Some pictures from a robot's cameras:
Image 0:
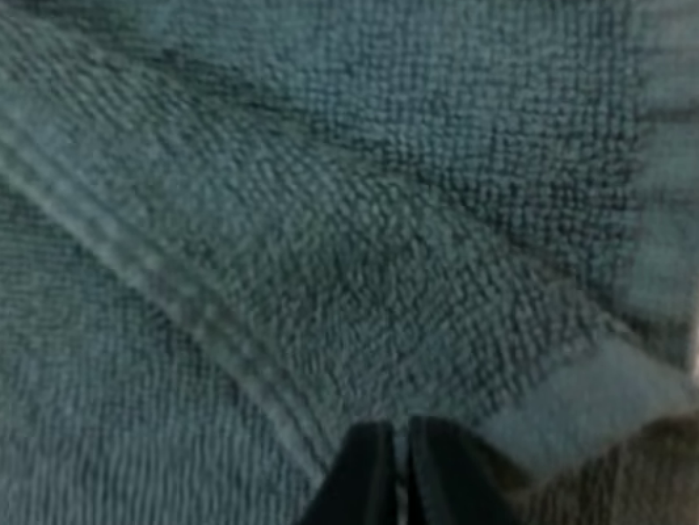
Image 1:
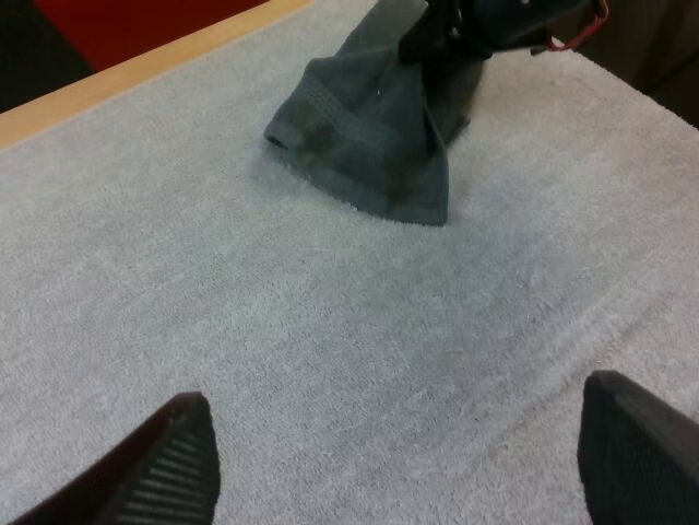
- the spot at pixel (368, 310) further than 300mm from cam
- yep
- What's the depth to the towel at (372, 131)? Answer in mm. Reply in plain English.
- Roughly 541mm.
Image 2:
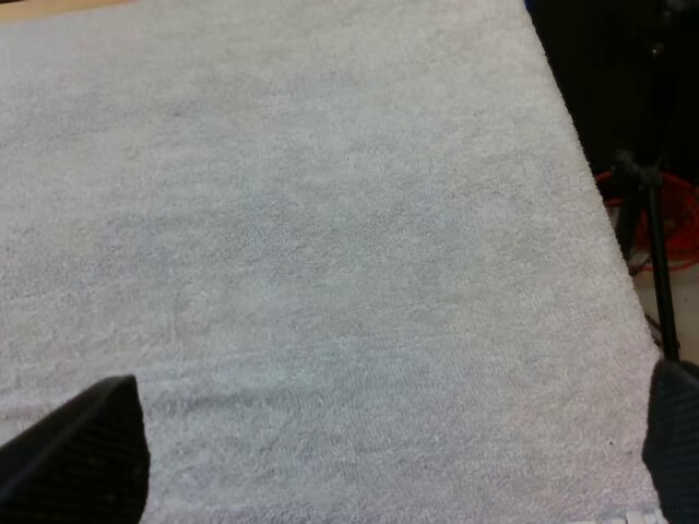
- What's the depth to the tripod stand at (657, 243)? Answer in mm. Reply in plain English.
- The depth is 900mm.
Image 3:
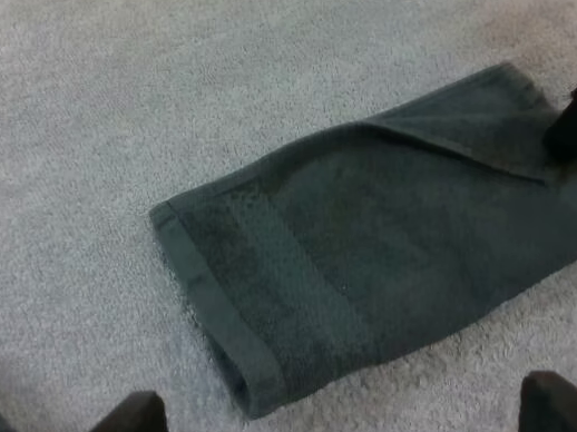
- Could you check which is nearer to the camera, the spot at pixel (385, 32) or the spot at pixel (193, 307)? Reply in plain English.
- The spot at pixel (193, 307) is the nearer one.
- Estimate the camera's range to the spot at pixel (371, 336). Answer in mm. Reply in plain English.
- 375mm from the camera.
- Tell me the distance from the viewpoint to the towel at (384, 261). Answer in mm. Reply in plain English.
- It's about 400mm away.
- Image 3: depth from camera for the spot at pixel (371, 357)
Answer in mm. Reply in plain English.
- 369mm, roughly.
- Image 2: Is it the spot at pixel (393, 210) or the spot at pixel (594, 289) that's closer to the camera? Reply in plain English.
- That would be the spot at pixel (594, 289).
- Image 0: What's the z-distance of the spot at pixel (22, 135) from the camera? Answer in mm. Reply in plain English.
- It's about 136mm away.
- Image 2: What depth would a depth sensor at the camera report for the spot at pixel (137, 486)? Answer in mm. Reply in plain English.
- I'd say 98mm.
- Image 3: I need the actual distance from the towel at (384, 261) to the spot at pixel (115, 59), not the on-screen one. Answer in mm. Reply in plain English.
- About 211mm apart.
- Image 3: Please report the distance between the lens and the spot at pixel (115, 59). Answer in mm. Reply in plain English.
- The depth is 436mm.
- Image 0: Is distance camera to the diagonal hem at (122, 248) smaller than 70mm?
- nope
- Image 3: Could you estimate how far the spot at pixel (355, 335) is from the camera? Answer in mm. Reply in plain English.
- That's 374mm.
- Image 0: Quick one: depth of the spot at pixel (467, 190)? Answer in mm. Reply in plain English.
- Depth: 122mm.
